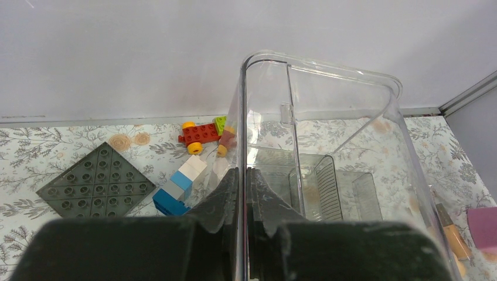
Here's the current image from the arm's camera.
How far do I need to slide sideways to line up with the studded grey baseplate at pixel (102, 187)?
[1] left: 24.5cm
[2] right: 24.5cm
[1] left: 24.5cm
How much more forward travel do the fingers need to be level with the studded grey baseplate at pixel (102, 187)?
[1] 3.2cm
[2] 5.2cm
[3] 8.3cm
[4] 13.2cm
[4] 13.2cm
